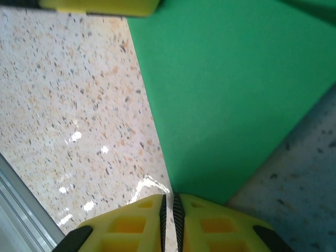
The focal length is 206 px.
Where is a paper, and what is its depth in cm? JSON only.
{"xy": [231, 89], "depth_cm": 6.4}
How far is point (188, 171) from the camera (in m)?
0.082
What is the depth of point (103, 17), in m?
0.090
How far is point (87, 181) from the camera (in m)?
0.135
